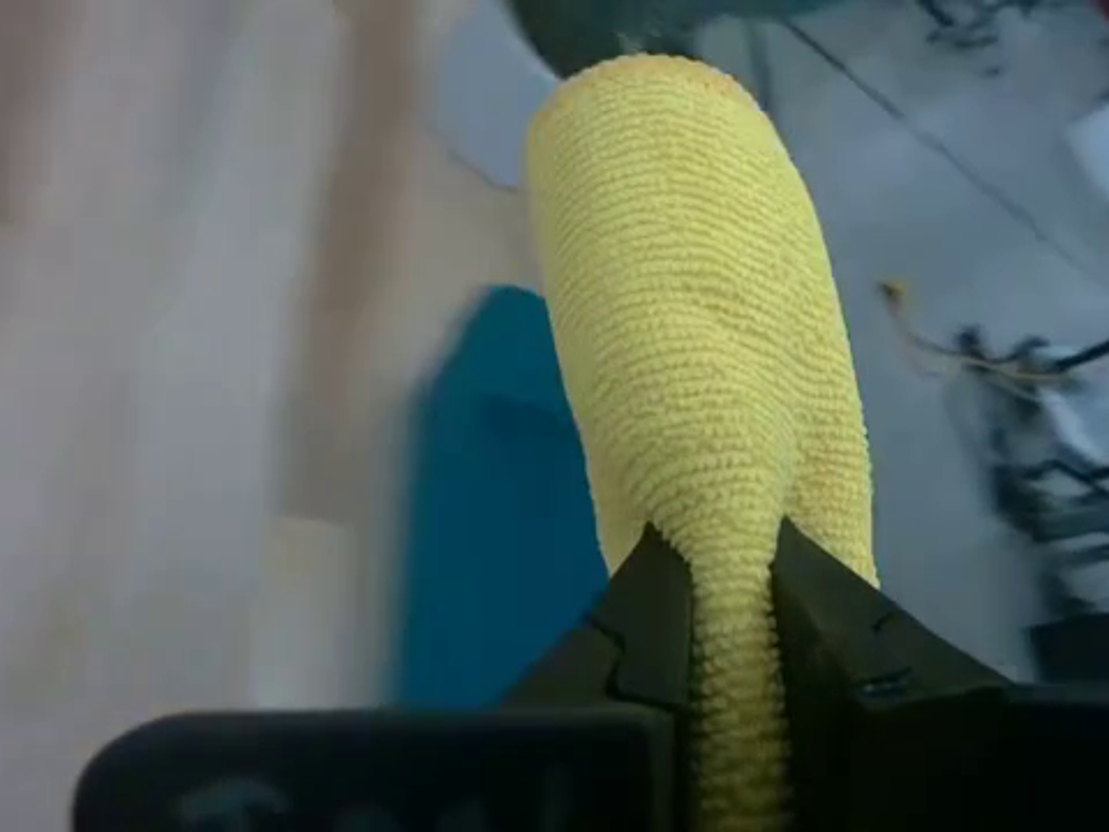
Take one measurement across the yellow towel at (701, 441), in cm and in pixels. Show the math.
Physical size ≈ 4.3 cm
Edge pixels: (590, 467), (861, 406)
Size in pixels = √((861 - 590)² + (467 - 406)²) = 278 px
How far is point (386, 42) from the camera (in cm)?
39.0
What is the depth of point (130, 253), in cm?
26.8
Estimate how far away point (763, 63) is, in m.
2.970
